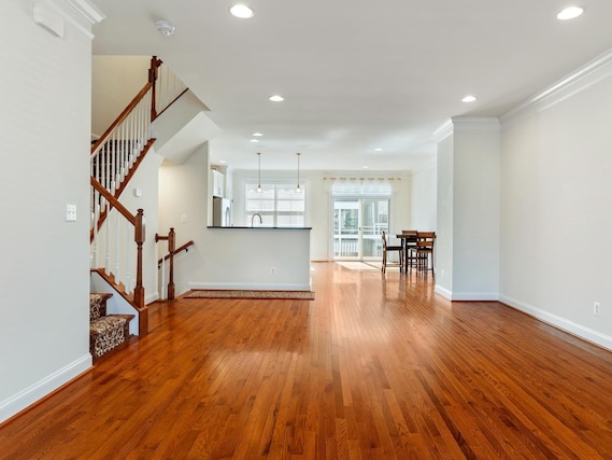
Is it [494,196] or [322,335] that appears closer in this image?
[322,335]

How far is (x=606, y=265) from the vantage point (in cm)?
311

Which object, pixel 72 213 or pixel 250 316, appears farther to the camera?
pixel 250 316

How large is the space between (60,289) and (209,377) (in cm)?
116

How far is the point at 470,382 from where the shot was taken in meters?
2.42

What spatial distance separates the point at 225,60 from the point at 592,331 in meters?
4.38

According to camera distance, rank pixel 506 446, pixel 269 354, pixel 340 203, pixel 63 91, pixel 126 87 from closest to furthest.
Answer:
pixel 506 446 < pixel 63 91 < pixel 269 354 < pixel 126 87 < pixel 340 203

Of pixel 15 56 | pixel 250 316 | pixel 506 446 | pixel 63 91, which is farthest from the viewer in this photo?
pixel 250 316

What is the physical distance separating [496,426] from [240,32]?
3.26m

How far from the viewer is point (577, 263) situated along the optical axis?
347cm

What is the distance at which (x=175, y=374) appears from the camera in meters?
2.62

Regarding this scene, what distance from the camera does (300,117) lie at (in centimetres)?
513

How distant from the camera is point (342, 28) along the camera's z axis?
109 inches

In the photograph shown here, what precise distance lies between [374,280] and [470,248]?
245 cm

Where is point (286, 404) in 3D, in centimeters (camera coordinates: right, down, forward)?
(-12, 107, 215)

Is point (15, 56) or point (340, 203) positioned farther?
point (340, 203)

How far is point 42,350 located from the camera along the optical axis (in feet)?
7.36

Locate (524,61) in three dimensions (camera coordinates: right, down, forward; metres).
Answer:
(2.07, -1.59, 3.24)

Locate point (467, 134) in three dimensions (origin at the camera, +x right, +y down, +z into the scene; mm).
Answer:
(2375, -1406, 5054)

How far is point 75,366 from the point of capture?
8.36 feet

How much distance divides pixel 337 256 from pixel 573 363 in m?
8.02

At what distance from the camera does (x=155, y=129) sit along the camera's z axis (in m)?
4.92

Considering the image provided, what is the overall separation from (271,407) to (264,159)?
7.16 meters
